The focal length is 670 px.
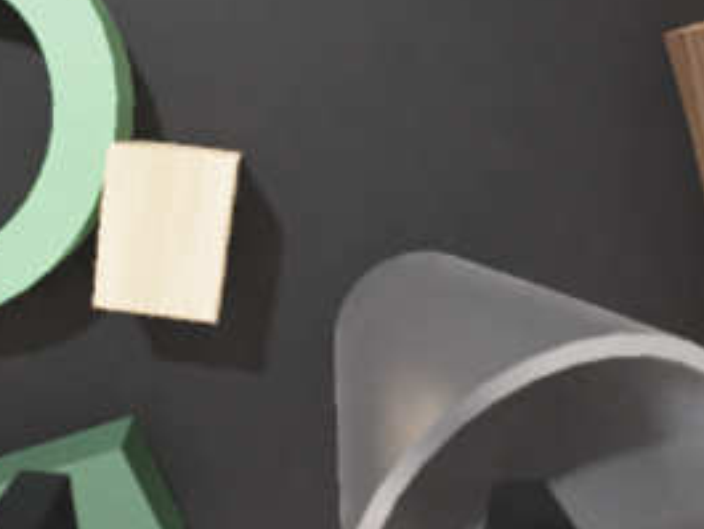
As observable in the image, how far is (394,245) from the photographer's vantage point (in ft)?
0.633

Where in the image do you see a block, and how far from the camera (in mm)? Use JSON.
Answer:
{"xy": [166, 229], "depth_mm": 153}

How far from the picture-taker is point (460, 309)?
116mm

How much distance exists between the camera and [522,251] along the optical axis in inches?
7.83

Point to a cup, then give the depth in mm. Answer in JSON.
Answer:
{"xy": [580, 429], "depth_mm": 153}

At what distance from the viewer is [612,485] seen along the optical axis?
0.136m

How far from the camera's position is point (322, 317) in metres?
0.194
